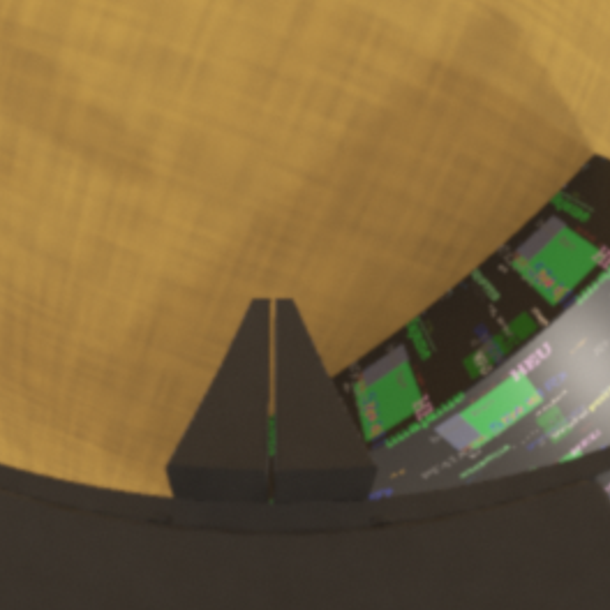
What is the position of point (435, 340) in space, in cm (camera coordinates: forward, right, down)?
(16.7, 5.1, 1.6)

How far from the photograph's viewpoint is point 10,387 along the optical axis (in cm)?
20.2

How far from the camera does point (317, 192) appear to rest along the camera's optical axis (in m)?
0.154

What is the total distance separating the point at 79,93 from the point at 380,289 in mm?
139

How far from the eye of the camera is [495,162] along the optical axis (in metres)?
0.152

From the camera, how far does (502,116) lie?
0.468 feet

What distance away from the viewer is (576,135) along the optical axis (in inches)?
5.84

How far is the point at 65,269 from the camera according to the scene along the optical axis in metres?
0.164

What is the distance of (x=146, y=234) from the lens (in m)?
0.158

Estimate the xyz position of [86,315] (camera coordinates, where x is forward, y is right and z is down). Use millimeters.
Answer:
(177, -95, 9)

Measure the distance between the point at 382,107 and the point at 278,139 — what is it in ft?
0.126

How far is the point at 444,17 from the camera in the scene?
4.81 inches
